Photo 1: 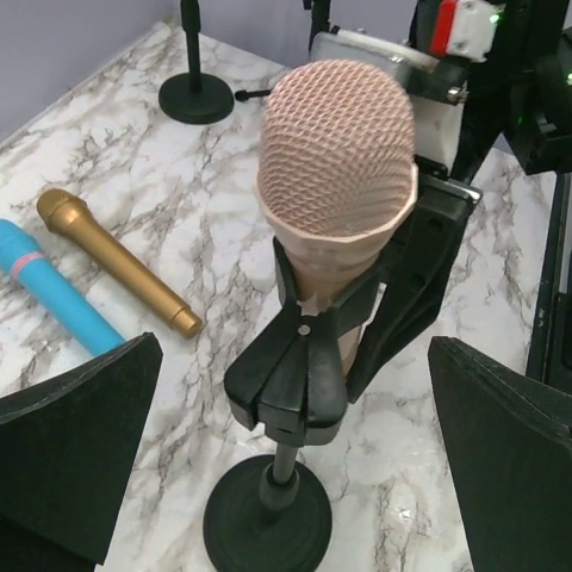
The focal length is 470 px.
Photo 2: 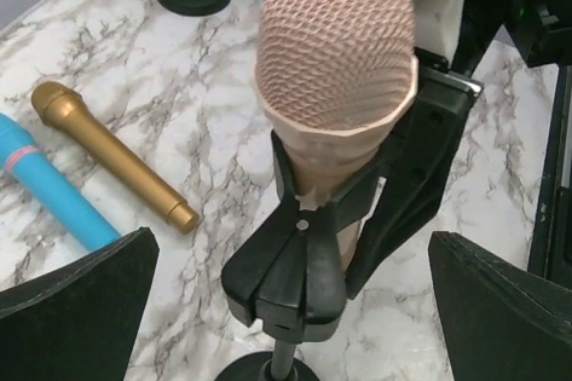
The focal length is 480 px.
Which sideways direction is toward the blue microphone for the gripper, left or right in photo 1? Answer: Left.
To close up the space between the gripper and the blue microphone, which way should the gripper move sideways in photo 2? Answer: Left.
